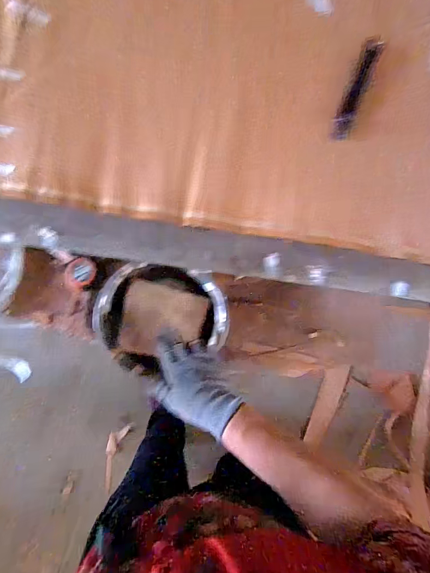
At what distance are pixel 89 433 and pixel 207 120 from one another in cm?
115.9

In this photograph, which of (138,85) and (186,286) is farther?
(186,286)

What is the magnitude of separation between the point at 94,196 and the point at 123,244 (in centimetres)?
6.8

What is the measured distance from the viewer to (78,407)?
1.17 meters

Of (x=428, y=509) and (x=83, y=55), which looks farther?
(x=428, y=509)

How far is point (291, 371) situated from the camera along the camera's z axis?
591 millimetres

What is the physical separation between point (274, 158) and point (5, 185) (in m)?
0.33

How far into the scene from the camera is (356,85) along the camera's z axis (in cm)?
44.7

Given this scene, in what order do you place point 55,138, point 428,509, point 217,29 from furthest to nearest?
point 428,509, point 217,29, point 55,138

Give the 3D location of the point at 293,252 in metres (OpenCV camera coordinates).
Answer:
(0.103, -0.044, 0.421)

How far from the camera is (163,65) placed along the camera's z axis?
42.0cm

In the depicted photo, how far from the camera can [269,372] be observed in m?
0.59

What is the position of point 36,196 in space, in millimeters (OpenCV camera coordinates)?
(-216, -109, 392)

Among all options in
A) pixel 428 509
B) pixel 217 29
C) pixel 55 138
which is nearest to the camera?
pixel 55 138

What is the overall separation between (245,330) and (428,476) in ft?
3.45

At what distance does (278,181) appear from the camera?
419mm

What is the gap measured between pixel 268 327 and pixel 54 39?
529mm

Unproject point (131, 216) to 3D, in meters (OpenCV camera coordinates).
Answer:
(-0.107, -0.090, 0.417)

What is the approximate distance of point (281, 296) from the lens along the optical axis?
1.978 feet

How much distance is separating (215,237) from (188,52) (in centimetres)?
24.9

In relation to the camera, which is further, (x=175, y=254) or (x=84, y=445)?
(x=84, y=445)

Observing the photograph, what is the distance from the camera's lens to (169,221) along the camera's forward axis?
0.42 metres

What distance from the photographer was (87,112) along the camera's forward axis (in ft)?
1.34
